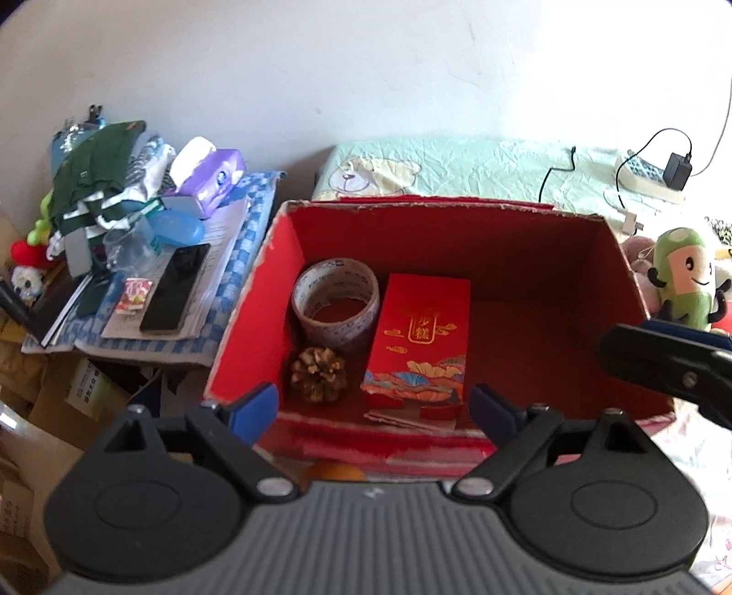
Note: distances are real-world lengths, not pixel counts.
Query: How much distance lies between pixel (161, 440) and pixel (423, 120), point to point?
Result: Approx. 68.3 cm
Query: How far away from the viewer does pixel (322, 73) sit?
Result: Approx. 53.2 cm
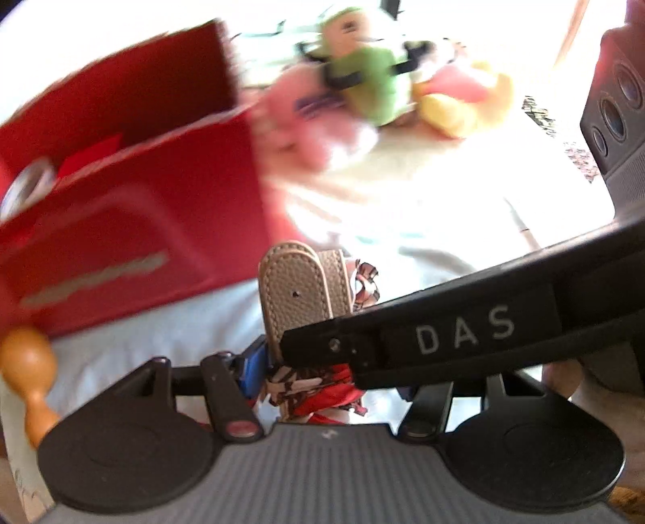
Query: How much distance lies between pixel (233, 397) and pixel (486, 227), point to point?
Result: Approx. 25.9 cm
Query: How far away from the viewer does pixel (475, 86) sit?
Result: Approx. 26.7 cm
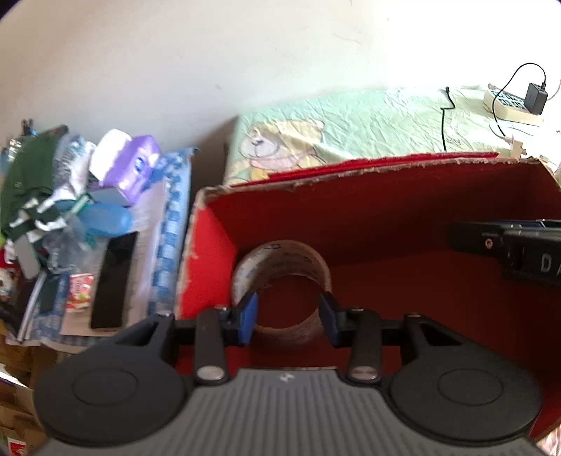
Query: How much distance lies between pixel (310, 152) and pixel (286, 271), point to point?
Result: Approx. 21.5 cm
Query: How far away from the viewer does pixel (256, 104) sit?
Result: Approx. 53.0 cm
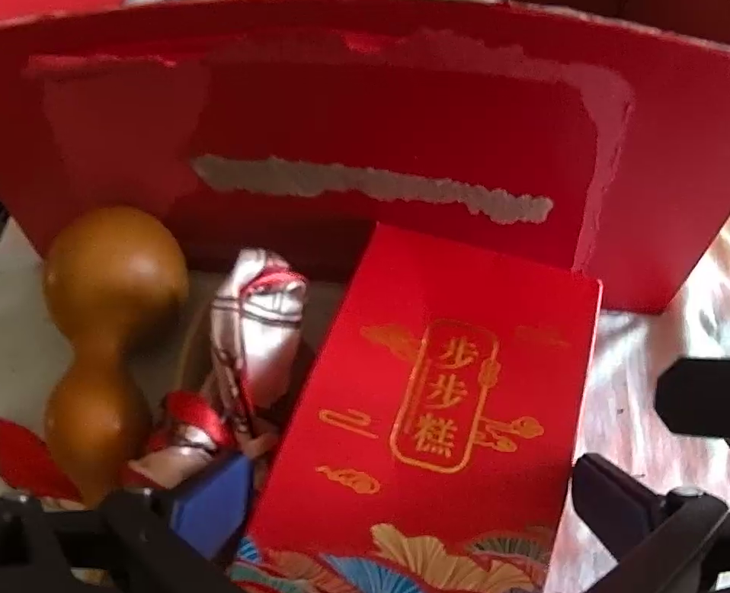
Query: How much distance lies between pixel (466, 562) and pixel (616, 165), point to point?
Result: Approx. 12.5 cm
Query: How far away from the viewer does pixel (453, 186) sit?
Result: Approx. 17.9 cm
